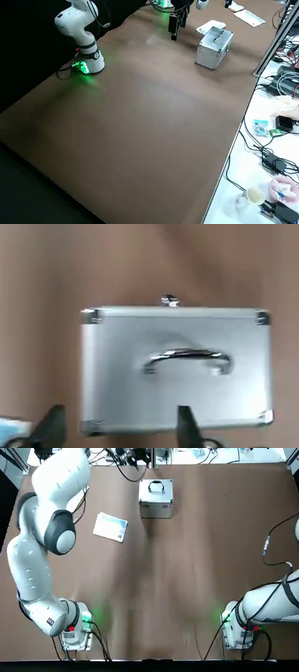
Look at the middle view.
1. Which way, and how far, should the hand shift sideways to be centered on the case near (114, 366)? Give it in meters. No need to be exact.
Left: 0.02 meters.
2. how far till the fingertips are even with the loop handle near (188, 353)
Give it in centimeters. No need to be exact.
17 centimeters.
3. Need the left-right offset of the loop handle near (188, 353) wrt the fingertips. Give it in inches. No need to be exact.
Right: 3 inches.
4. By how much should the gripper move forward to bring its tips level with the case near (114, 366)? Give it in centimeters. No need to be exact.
17 centimeters.
